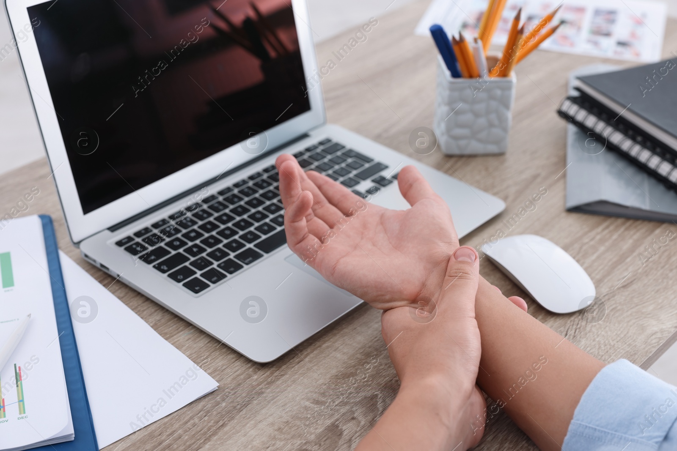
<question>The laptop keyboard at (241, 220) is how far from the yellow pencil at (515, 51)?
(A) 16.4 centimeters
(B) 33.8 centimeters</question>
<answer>B</answer>
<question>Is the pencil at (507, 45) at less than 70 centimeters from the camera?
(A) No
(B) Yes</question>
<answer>A</answer>
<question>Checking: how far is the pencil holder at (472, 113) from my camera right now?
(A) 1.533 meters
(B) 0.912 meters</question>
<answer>B</answer>
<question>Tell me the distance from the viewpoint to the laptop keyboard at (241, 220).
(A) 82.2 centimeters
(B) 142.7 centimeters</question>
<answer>A</answer>
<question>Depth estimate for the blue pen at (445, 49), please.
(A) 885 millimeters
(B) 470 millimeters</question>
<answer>A</answer>
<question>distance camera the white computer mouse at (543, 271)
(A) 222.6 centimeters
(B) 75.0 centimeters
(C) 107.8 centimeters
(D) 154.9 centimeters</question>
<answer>B</answer>
